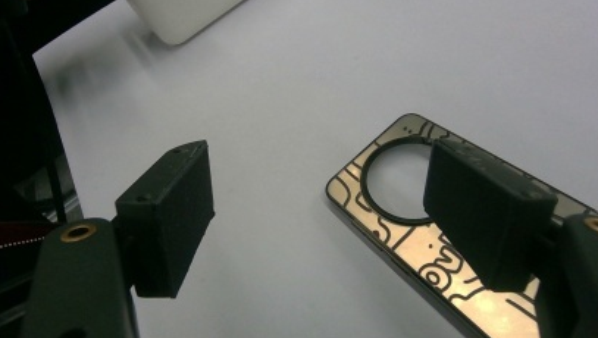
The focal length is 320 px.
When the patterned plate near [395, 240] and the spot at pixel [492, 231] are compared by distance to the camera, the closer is the spot at pixel [492, 231].
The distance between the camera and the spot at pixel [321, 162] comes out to 21.4cm.
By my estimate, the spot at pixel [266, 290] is 17.7cm from the camera.
